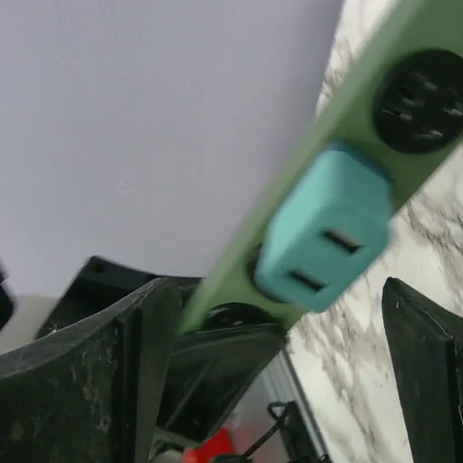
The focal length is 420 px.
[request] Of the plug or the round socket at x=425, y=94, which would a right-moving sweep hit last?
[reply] The round socket.
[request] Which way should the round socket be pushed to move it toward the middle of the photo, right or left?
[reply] Left.
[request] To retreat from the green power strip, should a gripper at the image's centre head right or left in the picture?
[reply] Left.
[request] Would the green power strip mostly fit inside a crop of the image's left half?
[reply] No.
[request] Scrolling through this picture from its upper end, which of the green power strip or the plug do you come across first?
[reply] The green power strip.
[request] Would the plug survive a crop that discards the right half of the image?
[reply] No.
